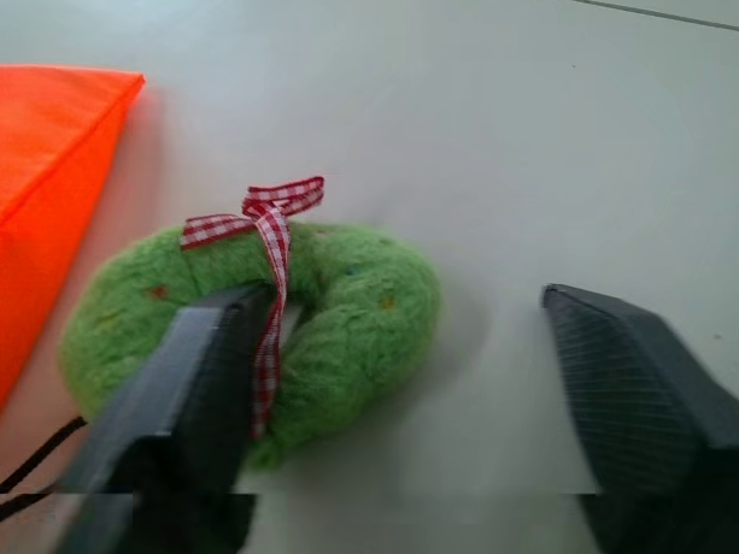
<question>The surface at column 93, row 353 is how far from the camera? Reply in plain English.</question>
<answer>Relative to the camera, the surface at column 93, row 353 sits at a depth of 0.088 m.</answer>
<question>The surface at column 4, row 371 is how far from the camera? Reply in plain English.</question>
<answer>Relative to the camera, the surface at column 4, row 371 sits at a depth of 0.104 m.</answer>
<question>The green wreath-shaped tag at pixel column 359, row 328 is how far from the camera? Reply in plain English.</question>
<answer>Relative to the camera, the green wreath-shaped tag at pixel column 359, row 328 sits at a depth of 0.092 m.</answer>
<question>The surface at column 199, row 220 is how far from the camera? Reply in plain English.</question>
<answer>Relative to the camera, the surface at column 199, row 220 sits at a depth of 0.097 m.</answer>
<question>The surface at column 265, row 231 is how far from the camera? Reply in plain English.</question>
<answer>Relative to the camera, the surface at column 265, row 231 sits at a depth of 0.094 m.</answer>
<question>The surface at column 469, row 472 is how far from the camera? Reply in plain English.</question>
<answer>Relative to the camera, the surface at column 469, row 472 sits at a depth of 0.087 m.</answer>
